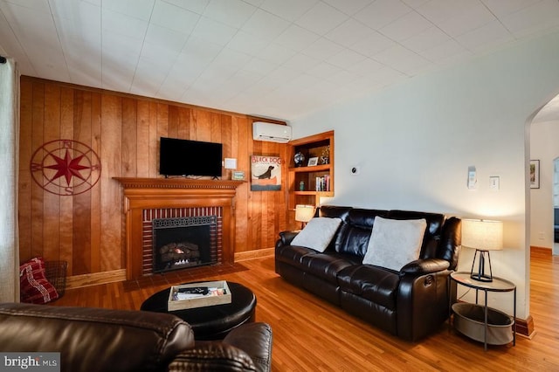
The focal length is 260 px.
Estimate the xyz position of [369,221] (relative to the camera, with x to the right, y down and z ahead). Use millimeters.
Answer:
(1124, 444, 3230)

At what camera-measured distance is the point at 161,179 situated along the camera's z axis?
3.72 meters

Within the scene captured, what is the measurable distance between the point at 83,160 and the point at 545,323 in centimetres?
538

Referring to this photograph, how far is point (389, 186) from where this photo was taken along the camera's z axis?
339 centimetres

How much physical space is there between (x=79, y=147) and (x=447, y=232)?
4.43m

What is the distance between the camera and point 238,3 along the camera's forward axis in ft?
6.09

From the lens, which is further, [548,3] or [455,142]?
[455,142]

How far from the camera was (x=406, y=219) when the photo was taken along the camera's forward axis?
282 cm

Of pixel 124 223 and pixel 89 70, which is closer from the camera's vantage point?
pixel 89 70

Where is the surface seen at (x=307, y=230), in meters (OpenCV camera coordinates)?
(0.39, 0.62, 3.54)

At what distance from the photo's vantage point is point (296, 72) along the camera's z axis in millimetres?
2973

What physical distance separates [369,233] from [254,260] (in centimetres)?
222

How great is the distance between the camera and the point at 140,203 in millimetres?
3625

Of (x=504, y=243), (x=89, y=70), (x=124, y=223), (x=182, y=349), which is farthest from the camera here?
(x=124, y=223)

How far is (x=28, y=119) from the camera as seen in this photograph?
10.0 feet

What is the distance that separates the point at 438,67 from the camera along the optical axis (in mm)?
2836

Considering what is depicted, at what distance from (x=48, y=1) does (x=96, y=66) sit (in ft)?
3.46

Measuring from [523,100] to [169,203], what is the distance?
425 centimetres

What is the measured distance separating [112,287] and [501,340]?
4.12 metres

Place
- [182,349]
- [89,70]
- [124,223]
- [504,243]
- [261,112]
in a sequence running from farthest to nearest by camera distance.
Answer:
1. [261,112]
2. [124,223]
3. [89,70]
4. [504,243]
5. [182,349]

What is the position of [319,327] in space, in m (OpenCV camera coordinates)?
(0.36, 1.30, 2.36)

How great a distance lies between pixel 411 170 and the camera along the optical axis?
316cm

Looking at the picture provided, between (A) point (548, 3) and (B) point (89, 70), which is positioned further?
(B) point (89, 70)
